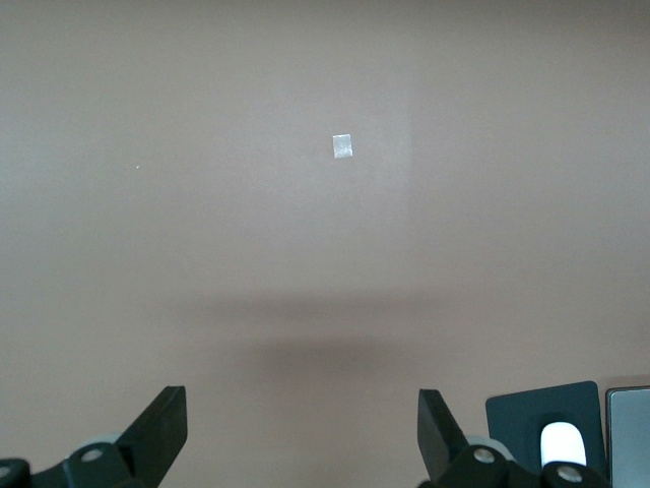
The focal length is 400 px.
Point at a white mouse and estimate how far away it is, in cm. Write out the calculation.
Pixel: (563, 444)
Edge pixels: (540, 444), (583, 443)
Apparent size = sqrt((583 - 540)^2 + (444 - 443)^2) = 43 px
Actual size ≈ 5.8 cm
Distance from the camera = focal length * actual size / apparent size = 400 * 5.8 / 43 = 54.0 cm
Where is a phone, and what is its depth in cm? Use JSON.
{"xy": [628, 404], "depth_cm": 55.2}
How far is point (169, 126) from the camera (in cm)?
53.0
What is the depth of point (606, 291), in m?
0.55
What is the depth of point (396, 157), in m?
0.53
